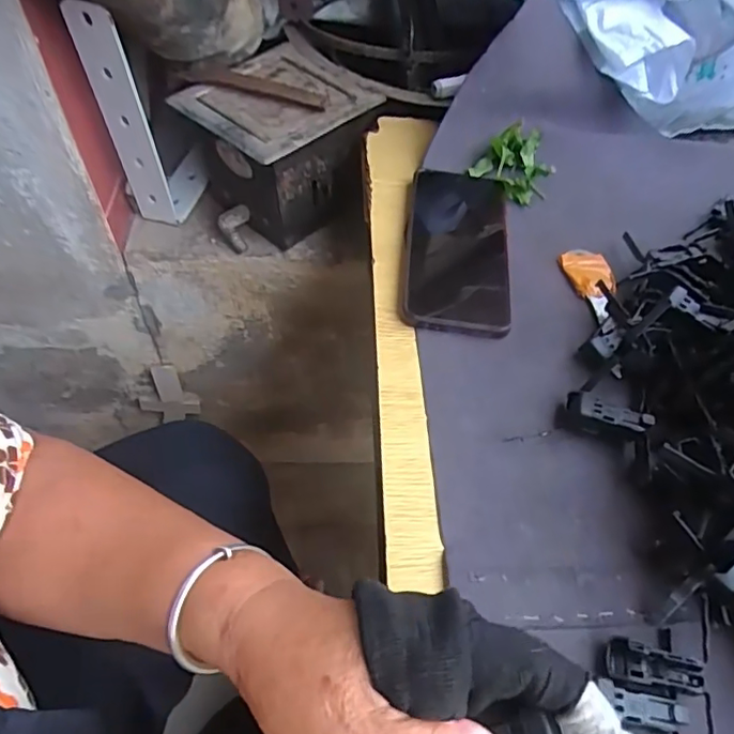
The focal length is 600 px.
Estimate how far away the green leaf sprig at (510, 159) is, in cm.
52.7
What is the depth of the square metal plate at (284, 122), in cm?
53.7
